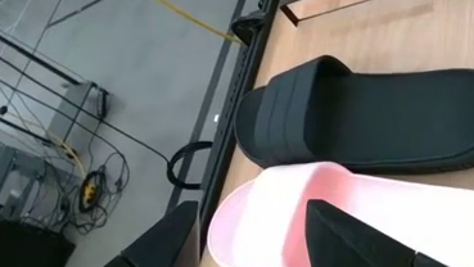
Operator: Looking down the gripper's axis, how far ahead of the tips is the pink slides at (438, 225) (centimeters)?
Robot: roughly 12.9 centimeters
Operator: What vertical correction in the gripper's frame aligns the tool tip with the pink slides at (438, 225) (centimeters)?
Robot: 8.2 centimeters down
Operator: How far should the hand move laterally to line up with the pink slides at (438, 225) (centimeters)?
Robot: 13.2 centimeters to the right
